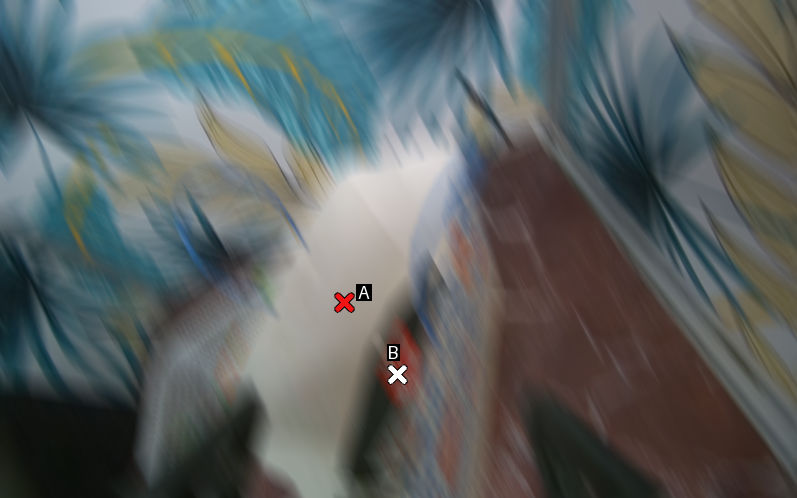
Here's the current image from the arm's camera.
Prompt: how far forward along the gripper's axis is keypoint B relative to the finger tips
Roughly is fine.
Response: About 10 cm, forward only.

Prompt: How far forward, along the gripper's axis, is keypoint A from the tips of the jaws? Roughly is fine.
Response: 25 cm.

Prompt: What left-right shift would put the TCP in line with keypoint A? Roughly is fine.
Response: That's 7 cm to the left.

